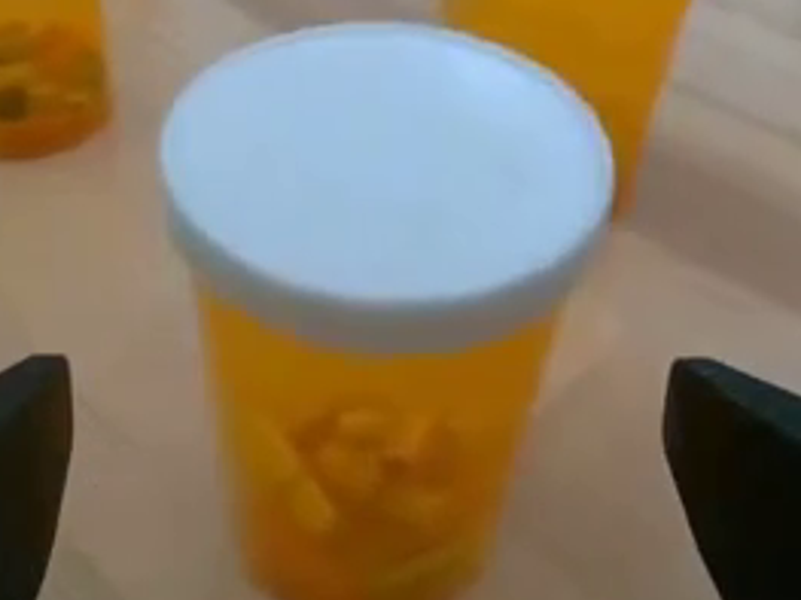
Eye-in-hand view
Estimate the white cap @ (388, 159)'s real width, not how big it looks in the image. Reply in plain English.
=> The white cap @ (388, 159) is approximately 4.2 cm in width.
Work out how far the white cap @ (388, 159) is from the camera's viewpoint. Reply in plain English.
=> The scene depth at the white cap @ (388, 159) is 9.6 cm.
